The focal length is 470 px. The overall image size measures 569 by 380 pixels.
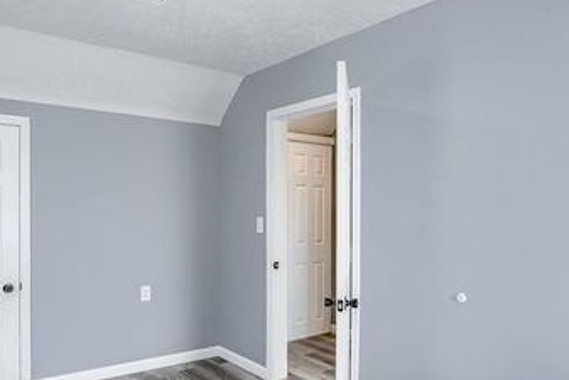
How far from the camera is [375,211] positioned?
2862mm

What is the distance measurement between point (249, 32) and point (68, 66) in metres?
1.34

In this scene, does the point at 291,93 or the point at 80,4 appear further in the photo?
the point at 291,93

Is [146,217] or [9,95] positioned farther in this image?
[146,217]

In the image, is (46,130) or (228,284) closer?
(46,130)

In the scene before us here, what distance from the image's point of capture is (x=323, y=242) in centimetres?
507

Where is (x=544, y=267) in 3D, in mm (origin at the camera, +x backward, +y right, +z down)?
(-2147, 1165, 359)

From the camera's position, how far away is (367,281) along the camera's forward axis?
2871 millimetres

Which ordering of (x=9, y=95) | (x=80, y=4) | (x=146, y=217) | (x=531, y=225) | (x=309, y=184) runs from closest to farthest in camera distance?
(x=531, y=225) → (x=80, y=4) → (x=9, y=95) → (x=146, y=217) → (x=309, y=184)

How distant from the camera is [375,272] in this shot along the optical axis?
9.28 feet

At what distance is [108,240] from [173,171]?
2.67 ft

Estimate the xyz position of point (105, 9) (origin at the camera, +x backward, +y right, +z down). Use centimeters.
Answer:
(-275, -103, -101)

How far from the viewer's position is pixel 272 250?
3.71 meters

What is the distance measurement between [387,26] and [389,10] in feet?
0.39

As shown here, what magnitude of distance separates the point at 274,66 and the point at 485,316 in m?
2.40

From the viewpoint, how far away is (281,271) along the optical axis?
3.75 m

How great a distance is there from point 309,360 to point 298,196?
63.4 inches

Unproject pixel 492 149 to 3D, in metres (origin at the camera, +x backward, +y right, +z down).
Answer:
(-2.37, 1.00, -0.19)

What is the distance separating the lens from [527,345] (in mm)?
2169

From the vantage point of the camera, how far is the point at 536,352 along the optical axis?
2.14 metres

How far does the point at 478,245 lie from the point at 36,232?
300 cm

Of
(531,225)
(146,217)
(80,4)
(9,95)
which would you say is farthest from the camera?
(146,217)

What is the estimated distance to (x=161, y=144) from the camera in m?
4.06
